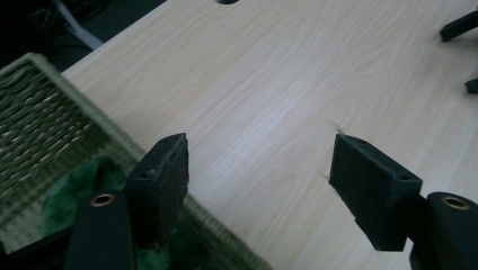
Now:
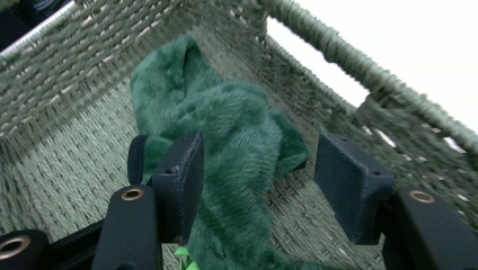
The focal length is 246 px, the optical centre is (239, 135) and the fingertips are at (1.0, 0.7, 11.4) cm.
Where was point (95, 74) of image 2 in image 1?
[9, 195]
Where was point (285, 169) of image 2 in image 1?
out of view
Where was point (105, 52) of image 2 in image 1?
[21, 173]
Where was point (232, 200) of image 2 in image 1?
out of view
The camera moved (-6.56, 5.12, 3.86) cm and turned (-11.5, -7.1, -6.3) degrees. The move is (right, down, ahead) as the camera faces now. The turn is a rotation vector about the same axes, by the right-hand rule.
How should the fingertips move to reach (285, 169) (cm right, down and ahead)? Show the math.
Match in image 1: out of view, so can't triangulate
Estimated depth: about 19.7 cm
Right of the camera = (x - centre x) * depth / focal length = (285 - 239) * 19.7 / 246 = 3.7 cm
Down from the camera = (y - centre y) * depth / focal length = (169 - 135) * 19.7 / 246 = 2.7 cm
From the fingertips = (right, down, depth) - fingertips = (3.7, 2.7, 19.7) - (1.0, 0.7, 11.4) = (2.7, 2.0, 8.3) cm
If I closed now, would that point be between the fingertips? no
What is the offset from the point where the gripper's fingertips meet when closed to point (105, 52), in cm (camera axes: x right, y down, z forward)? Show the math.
Match in image 1: (21, 173)
Lens distortion: small
Without the rotation = (21, 173) rotated by (11.5, 7.1, 6.3) degrees = (70, 102)
Shift in y = 102 - 52 = 50 px
Pixels from centre = 102 - 135 = -33 px
Depth = (focal length * move down - pixels from centre * move ahead) / shift = (246 * 5.12 - (-33) * 3.86) / 50 = (1259.52 - (-127.38)) / 50 = 1386.9 / 50 = 27.7 cm
Right of the camera: about -15.2 cm
Down from the camera: about -9.5 cm
From the fingertips = (right, down, depth) - fingertips = (-15.2, -9.5, 27.7) - (1.0, 0.7, 11.4) = (-16.2, -10.2, 16.3) cm
If I closed now, would that point be between the fingertips? no
